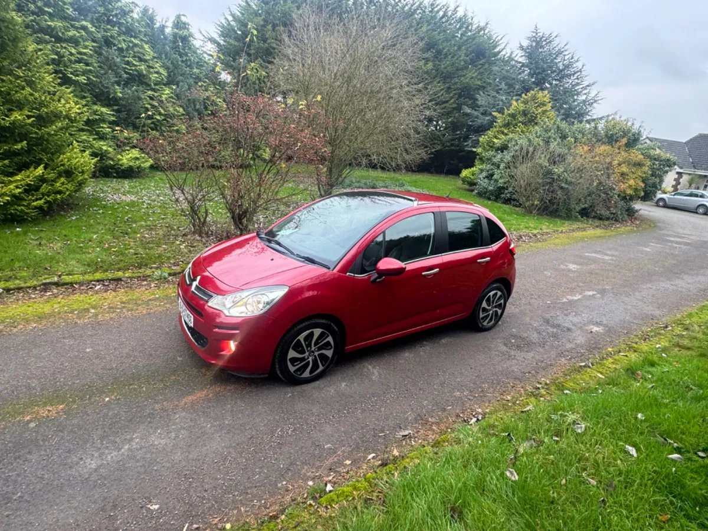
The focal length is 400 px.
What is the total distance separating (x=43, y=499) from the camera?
2363 mm

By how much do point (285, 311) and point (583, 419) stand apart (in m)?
2.56

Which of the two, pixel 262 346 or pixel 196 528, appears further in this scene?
pixel 262 346

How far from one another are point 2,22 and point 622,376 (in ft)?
37.2

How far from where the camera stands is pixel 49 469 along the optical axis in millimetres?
2570

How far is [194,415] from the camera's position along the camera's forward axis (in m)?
3.15

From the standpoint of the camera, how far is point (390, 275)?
378 cm

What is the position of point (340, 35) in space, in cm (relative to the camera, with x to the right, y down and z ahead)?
(-42, -733, 1266)

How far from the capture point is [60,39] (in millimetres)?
14445

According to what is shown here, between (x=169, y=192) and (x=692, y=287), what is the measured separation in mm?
12892

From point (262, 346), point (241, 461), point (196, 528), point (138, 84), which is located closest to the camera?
point (196, 528)

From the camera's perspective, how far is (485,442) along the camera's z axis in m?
2.93

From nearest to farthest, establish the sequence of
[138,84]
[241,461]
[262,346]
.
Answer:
[241,461] → [262,346] → [138,84]

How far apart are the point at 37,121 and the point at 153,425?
25.2ft

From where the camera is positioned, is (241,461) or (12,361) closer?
(241,461)

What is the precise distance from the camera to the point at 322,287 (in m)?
3.52

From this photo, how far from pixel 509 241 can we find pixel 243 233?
4.85 m

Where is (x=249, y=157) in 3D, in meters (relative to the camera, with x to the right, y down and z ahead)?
(-1.87, -1.93, 7.12)

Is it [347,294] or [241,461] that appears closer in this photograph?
[241,461]

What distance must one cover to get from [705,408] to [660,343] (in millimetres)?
2015

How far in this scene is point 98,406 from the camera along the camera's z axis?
124 inches

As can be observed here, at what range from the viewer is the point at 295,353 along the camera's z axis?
3525mm

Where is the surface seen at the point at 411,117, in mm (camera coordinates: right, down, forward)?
(2126, -5485, 14711)
